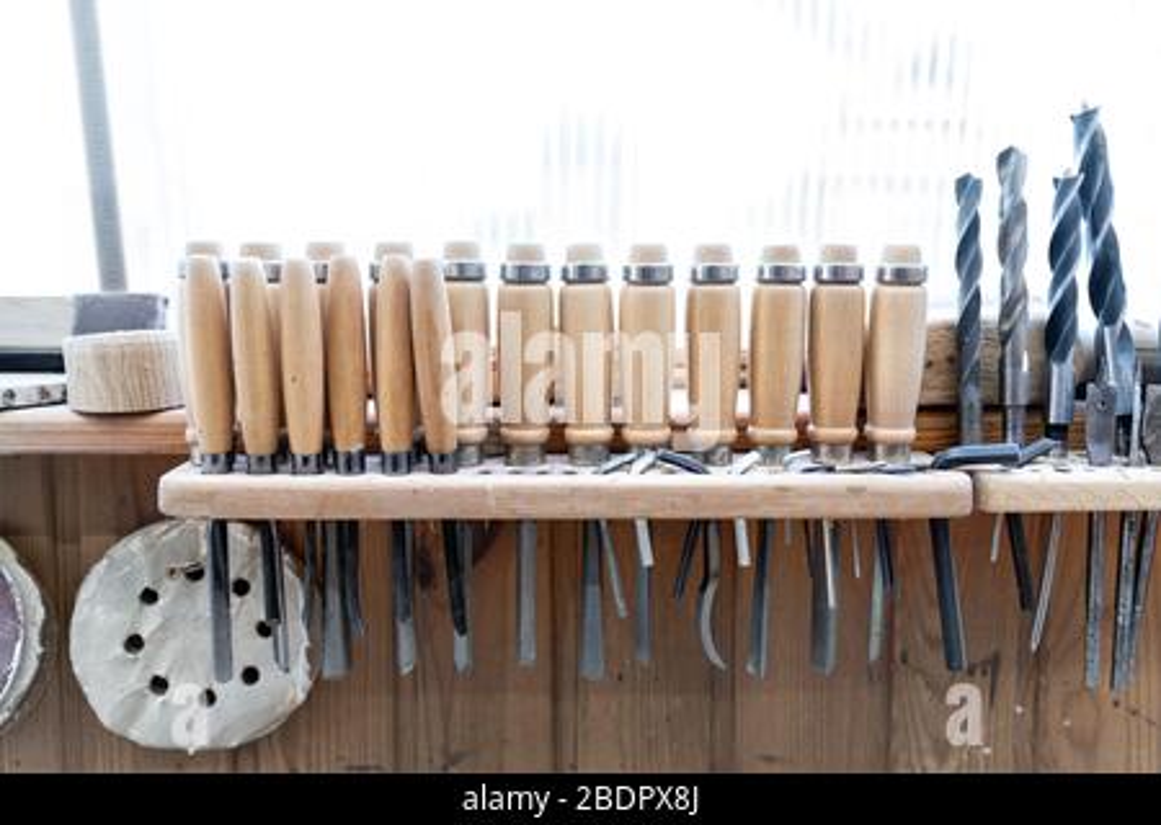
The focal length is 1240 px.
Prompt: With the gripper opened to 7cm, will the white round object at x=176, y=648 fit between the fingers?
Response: No.

